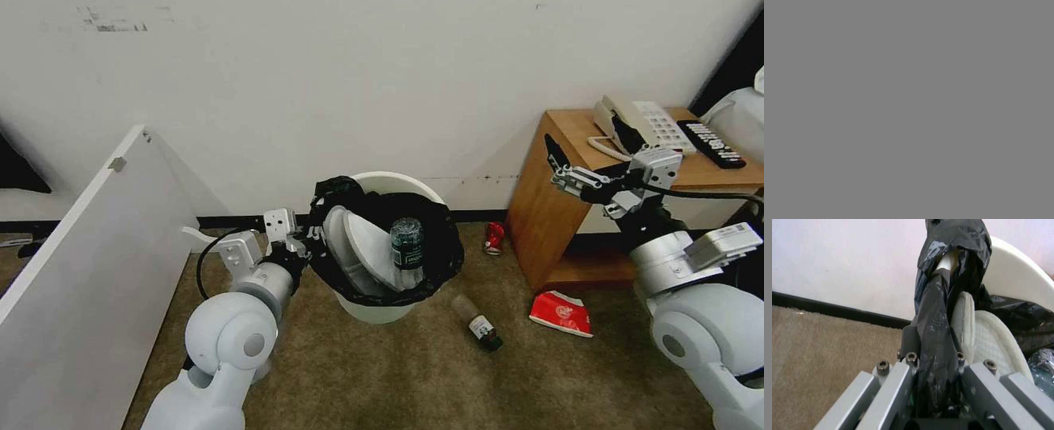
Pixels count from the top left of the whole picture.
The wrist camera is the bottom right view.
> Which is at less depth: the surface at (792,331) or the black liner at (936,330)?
The black liner at (936,330), I think.
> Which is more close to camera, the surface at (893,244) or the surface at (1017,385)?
The surface at (1017,385) is in front.
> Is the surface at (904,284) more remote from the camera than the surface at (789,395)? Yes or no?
yes
